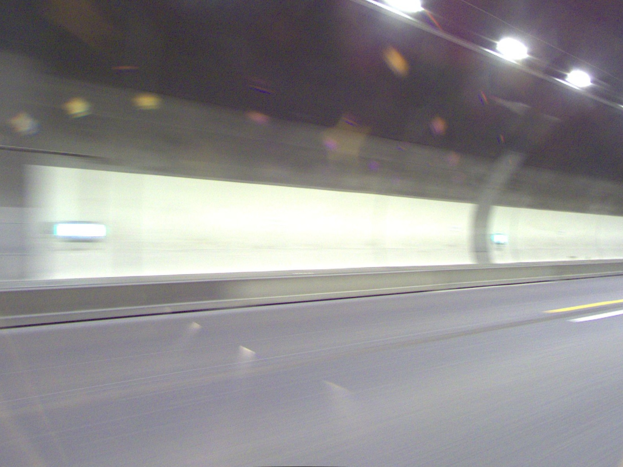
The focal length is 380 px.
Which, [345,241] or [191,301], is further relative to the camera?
[345,241]

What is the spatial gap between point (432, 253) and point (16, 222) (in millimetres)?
15864

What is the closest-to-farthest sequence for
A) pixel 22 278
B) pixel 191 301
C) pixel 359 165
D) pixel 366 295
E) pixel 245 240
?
pixel 191 301, pixel 366 295, pixel 22 278, pixel 245 240, pixel 359 165

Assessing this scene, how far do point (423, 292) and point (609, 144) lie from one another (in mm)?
18432

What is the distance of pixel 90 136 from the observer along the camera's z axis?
10.2 m

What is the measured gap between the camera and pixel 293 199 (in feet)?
46.5

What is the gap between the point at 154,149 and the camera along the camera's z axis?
11.2m

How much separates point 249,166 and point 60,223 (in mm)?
5741

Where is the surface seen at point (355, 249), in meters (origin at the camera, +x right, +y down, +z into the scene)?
(1.80, 0.65, 15.81)

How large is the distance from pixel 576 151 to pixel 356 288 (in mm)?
18405

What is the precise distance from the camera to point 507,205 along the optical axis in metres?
21.0

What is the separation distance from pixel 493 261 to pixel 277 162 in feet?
44.5

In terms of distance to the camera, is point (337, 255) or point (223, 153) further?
point (337, 255)

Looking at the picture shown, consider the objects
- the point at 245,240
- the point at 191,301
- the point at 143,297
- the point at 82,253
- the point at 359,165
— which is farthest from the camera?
the point at 359,165

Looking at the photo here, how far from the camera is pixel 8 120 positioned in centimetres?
923

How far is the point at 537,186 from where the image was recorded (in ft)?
70.9

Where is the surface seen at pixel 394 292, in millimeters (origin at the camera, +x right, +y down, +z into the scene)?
(2069, 1400, 9580)

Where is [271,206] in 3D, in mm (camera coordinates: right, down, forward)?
(-1421, -947, 13783)

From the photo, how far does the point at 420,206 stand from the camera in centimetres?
1768

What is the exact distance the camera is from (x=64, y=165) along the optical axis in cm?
1025

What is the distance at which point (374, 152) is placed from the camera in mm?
14966

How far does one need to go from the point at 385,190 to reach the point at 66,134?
11.5 metres

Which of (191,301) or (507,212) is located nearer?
(191,301)
